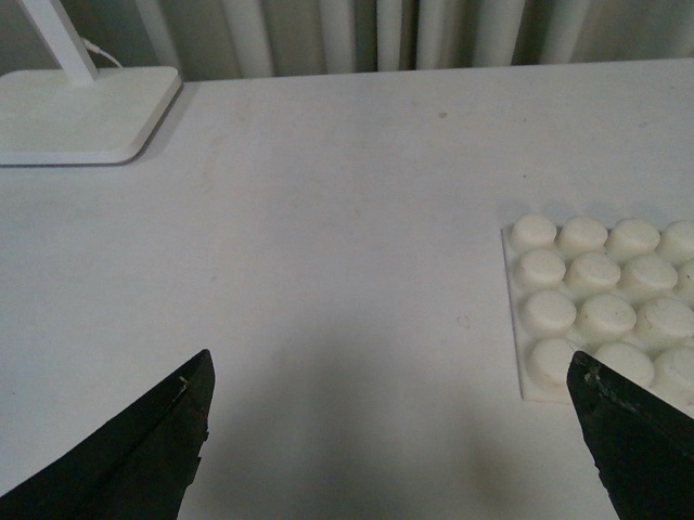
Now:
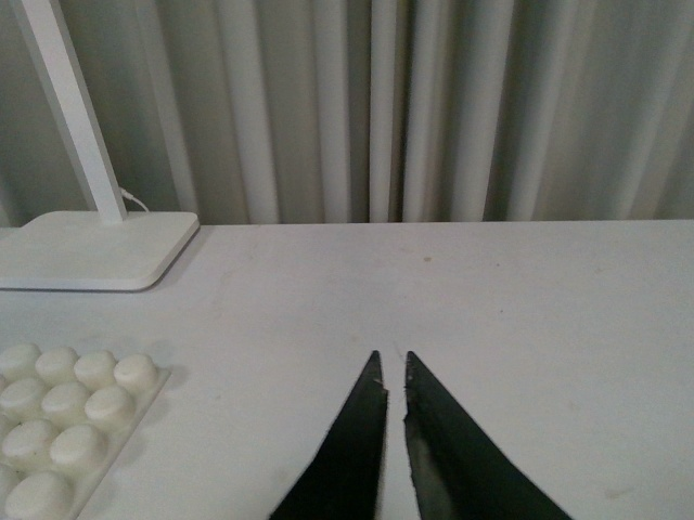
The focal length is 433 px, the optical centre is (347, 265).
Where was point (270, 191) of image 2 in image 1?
[259, 36]
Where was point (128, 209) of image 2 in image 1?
[98, 66]
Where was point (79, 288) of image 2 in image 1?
[56, 163]
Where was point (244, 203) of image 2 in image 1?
[231, 52]
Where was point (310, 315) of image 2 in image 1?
[309, 185]
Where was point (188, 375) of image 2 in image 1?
[179, 255]
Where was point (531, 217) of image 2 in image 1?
[570, 58]
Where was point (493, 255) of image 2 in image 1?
[520, 108]
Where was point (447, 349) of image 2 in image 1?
[459, 221]
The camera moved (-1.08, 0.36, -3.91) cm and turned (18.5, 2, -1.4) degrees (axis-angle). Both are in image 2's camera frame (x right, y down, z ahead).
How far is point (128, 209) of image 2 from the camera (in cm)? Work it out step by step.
In image 1: (98, 66)
Lens distortion: small
Corrected for the turn = (98, 66) rotated by (-18.5, -2, 1.4) degrees = (104, 210)
Parallax in x = 104 - 128 = -24 px
Pixels from centre = 104 - 347 = -243 px
Depth = (focal length * move right - pixels from centre * move ahead) / parallax = (433 * (-1.08) - (-243) * (-3.91)) / (-24) = (-467.64 - 950.13) / (-24) = -1417.77 / (-24) = 59.1 cm
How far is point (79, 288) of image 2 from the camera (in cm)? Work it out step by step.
In image 1: (56, 163)
Lens distortion: small
Corrected for the turn = (56, 163) rotated by (-18.5, -2, 1.4) degrees = (42, 297)
Parallax in x = 42 - 79 = -37 px
Pixels from centre = 42 - 347 = -305 px
Depth = (focal length * move right - pixels from centre * move ahead) / parallax = (433 * (-1.08) - (-305) * (-3.91)) / (-37) = (-467.64 - 1192.55) / (-37) = -1660.19 / (-37) = 44.9 cm
